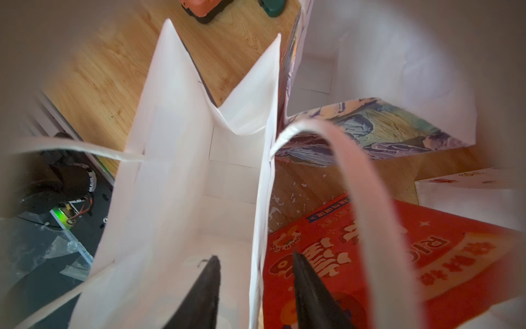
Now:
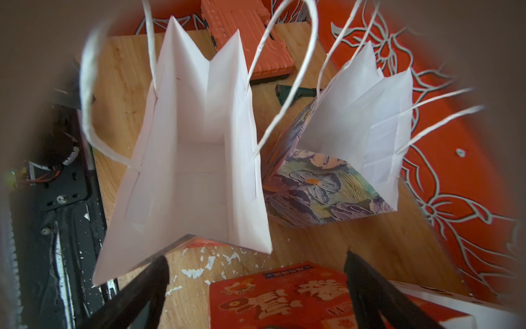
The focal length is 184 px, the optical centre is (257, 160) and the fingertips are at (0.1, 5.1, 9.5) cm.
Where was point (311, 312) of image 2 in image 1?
[361, 270]
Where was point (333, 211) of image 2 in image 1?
[368, 152]
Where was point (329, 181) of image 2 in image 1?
[354, 124]
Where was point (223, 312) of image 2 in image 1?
[273, 278]
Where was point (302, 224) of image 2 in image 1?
[333, 164]
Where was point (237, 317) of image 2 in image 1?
[286, 284]
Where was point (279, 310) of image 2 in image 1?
[326, 270]
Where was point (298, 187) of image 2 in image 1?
[315, 138]
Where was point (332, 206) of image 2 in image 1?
[366, 148]
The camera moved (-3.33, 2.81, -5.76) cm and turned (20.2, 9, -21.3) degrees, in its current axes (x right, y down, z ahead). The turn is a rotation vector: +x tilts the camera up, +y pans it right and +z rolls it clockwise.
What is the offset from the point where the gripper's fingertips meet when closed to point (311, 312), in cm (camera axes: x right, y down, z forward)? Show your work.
Same point in image 1: (361, 270)
Lens distortion: small
Without the rotation = (361, 270) rotated by (-20.2, -9, 21.3) degrees = (284, 414)
Shift in y = 414 - 312 = 102 px
Pixels from centre = 414 - 160 = 254 px
Depth = (focal length · move down - pixels from centre · move ahead) / shift = (184 · 2.81 - 254 · (-5.76)) / 102 = (517.04 - (-1463.04)) / 102 = 1980.08 / 102 = 19.4 cm
Right of the camera ≈ 5.7 cm
Down from the camera ≈ 14.9 cm
From the fingertips = (right, down, depth) - fingertips = (5.7, 14.9, 19.4) - (0.1, 5.1, 9.5) = (5.6, 9.8, 9.9) cm
Would closing now pinch that exact spot? no
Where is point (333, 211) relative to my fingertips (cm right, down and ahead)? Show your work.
Same point in image 1: (368, 152)
Lens distortion: small, but non-square pixels can throw off triangulation
Estimated depth ≈ 23.4 cm
Right of the camera ≈ 9.6 cm
Down from the camera ≈ 6.1 cm
From the fingertips = (right, down, depth) - fingertips = (9.6, 6.1, 23.4) - (0.1, 5.1, 9.5) = (9.5, 1.0, 13.9) cm
Would closing now pinch that exact spot? no
